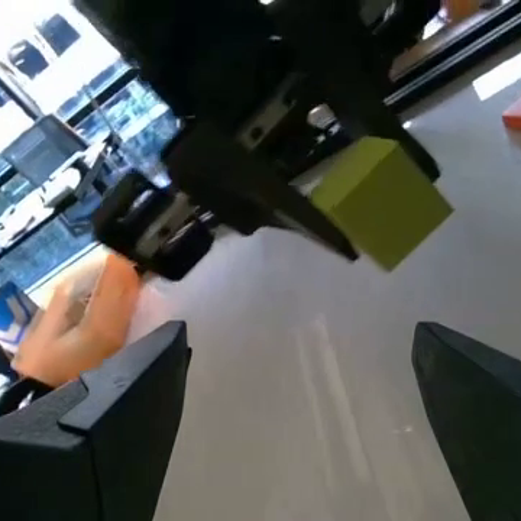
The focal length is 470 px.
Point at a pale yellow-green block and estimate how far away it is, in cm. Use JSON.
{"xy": [375, 194], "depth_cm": 14.1}
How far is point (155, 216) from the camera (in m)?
0.21
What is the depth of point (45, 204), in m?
2.06
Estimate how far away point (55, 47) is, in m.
2.96
